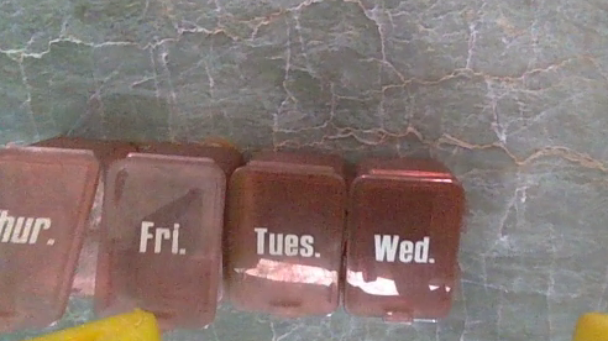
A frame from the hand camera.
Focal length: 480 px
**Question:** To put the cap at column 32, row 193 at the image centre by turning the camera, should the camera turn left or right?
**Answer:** left

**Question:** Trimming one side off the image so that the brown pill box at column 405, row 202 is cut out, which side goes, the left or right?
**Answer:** right

